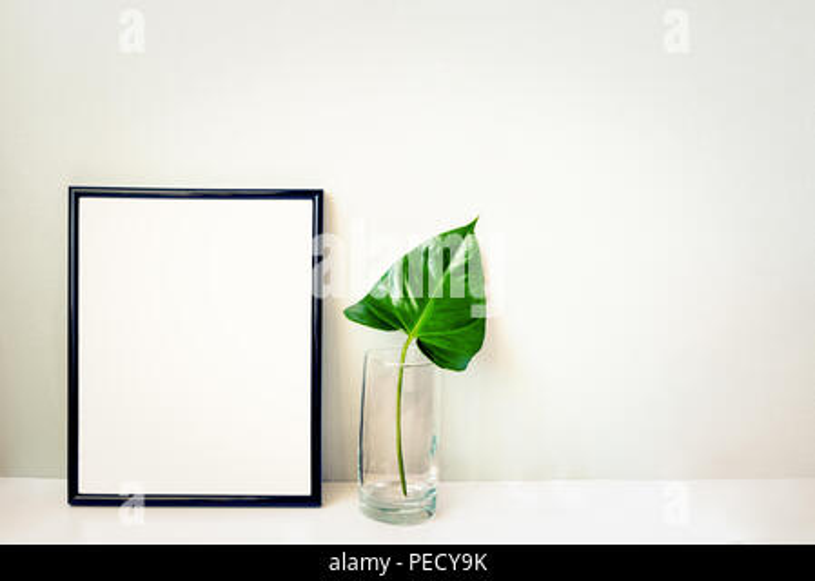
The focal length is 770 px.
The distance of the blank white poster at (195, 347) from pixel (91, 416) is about 11 centimeters.
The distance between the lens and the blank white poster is 67 centimeters.
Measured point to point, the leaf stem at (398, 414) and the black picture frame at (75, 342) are 29 centimeters apart.
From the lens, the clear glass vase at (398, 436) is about 64 centimeters away.
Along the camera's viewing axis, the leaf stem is 64 centimeters out.
